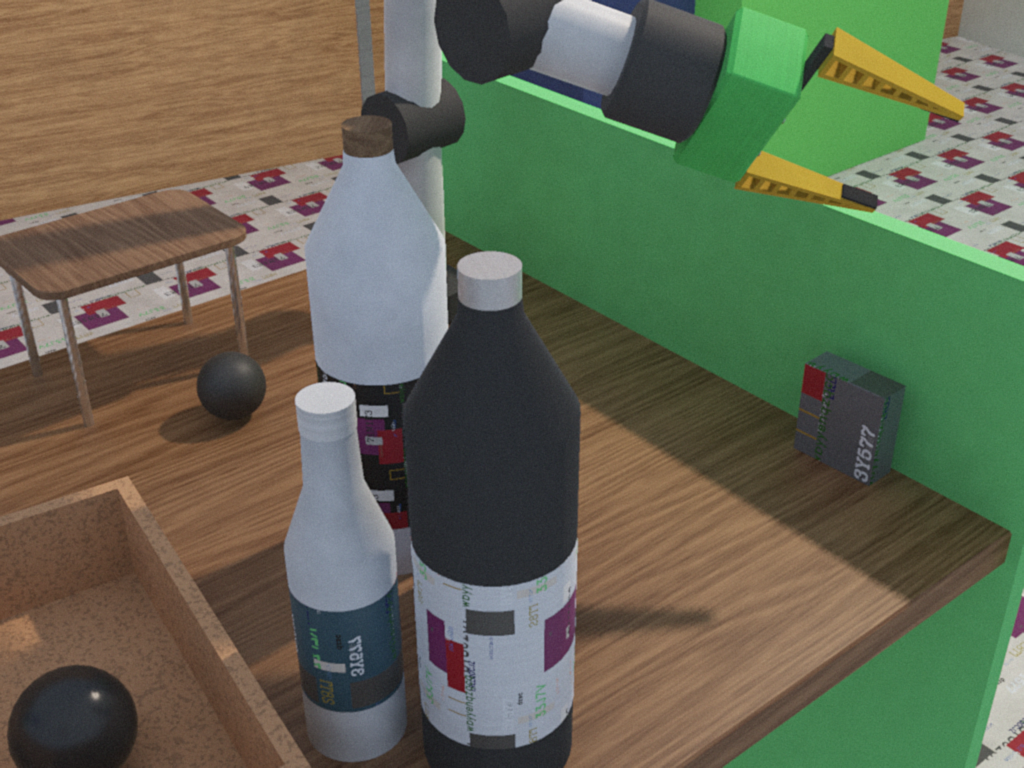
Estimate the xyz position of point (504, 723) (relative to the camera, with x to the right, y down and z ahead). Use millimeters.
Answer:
(-4, 183, 670)

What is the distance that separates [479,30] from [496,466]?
0.280 metres

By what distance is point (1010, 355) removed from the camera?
0.856 meters

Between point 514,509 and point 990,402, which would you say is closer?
point 514,509

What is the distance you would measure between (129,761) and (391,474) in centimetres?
23.6

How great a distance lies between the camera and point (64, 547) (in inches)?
32.58

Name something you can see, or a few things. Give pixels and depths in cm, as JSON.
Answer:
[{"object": "bottle", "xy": [494, 532], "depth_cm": 60.3}]

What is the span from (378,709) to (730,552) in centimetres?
29.8

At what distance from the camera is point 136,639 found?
0.809 metres

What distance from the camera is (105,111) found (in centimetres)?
289.5

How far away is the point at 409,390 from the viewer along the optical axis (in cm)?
79.4

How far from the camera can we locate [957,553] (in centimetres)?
88.4

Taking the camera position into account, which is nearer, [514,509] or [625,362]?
[514,509]

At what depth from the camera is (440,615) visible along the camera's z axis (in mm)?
643

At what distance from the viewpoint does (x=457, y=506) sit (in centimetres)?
59.8

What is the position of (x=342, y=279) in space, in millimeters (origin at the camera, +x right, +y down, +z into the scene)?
(-102, -63, 751)

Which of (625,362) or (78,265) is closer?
(78,265)

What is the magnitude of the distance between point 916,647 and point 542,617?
501 millimetres
